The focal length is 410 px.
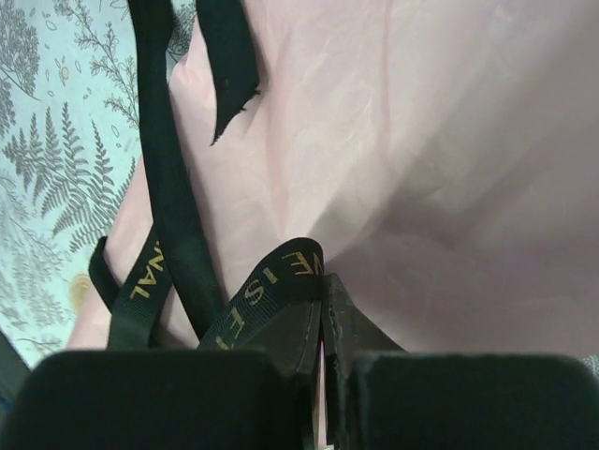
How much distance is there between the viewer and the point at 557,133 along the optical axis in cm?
13.8

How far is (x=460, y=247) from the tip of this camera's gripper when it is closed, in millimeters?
56

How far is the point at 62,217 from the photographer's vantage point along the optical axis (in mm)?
307

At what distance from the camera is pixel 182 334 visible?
19.0 cm

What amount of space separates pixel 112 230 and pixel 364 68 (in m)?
0.158

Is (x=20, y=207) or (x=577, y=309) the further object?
(x=20, y=207)

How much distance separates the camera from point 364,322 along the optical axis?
3.64 inches

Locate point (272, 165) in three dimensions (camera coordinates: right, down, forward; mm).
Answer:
(-11, -25, 170)

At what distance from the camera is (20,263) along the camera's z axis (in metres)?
0.344

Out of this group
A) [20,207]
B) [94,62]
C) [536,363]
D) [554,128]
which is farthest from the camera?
[20,207]

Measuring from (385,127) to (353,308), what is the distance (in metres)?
0.072

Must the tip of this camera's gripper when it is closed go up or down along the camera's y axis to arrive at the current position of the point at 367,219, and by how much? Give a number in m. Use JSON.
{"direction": "up", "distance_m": 0.022}

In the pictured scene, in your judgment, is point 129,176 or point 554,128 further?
point 129,176

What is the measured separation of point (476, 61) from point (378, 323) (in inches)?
4.12

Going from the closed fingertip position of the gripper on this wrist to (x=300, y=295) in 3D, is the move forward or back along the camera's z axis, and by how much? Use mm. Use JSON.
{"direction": "back", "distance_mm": 36}

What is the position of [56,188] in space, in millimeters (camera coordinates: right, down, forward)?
(-176, -26, 305)

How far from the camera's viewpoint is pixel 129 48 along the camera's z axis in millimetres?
250

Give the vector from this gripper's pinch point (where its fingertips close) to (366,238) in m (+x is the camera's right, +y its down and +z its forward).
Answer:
(0.017, -0.015, 0.008)

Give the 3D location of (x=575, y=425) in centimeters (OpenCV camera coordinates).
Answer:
(2.0, 1.5, 2.8)

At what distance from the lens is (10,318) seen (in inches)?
14.34

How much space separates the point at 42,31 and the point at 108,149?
9.6 cm

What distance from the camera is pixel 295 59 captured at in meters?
0.153

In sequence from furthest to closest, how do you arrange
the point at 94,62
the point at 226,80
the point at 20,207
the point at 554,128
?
the point at 20,207 > the point at 94,62 > the point at 226,80 > the point at 554,128

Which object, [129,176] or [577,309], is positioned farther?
[129,176]

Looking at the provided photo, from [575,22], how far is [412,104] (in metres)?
0.058

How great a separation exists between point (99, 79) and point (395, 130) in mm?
212

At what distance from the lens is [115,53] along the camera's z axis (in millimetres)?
256
